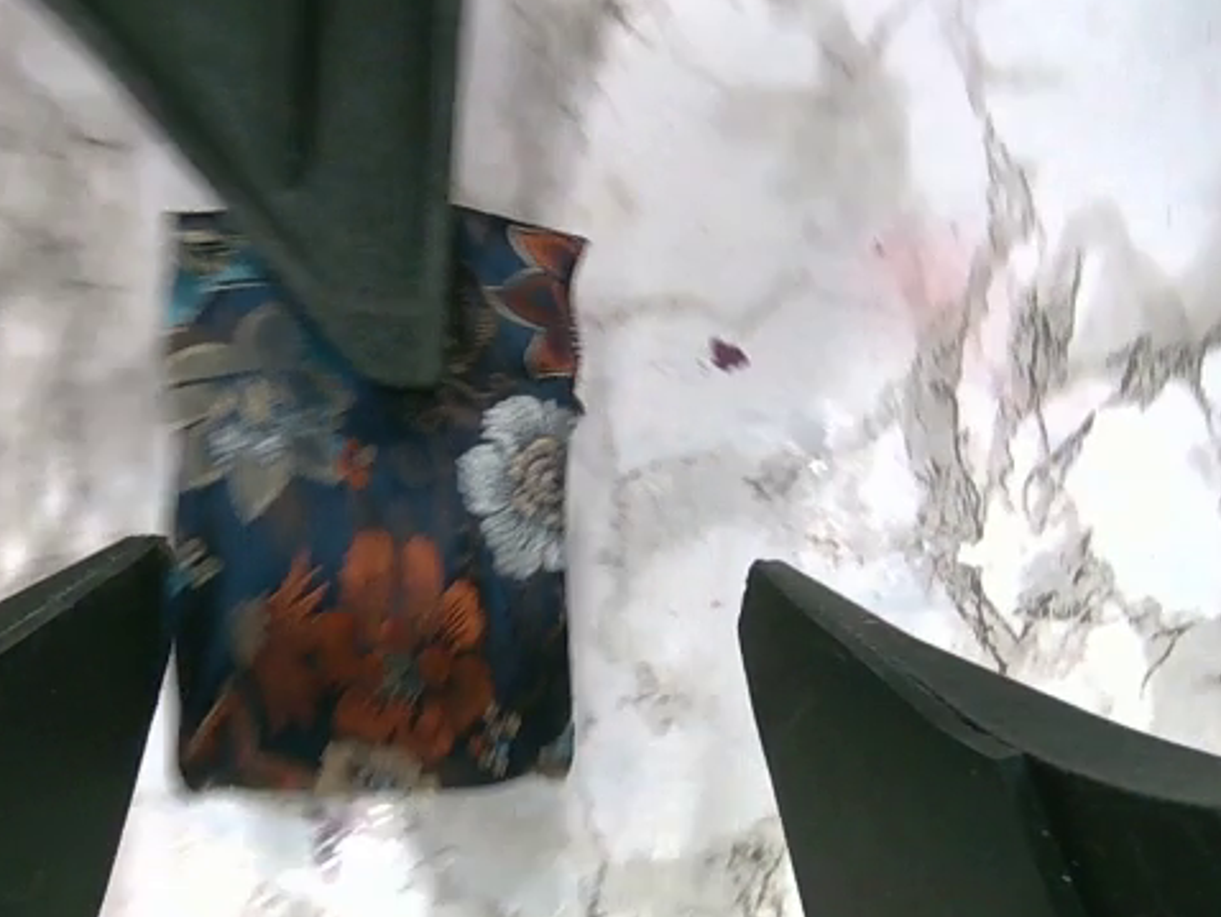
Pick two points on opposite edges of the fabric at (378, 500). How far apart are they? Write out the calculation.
Actual size ≈ 5.4 cm
Endpoints: (180, 495), (563, 506)
Size in pixels = √((563 − 180)² + (506 − 495)²) = 383 px
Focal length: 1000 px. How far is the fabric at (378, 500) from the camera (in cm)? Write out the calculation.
Distance = focal length × actual size ÷ size in pixels = 1000 × 5.4 ÷ 383 = 14.1 cm
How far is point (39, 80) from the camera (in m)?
0.28
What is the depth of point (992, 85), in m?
0.27
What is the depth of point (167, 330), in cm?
15.0
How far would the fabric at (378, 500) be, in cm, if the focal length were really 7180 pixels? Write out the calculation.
Distance = focal length × actual size ÷ size in pixels = 7180 × 5.4 ÷ 383 = 101.2 cm
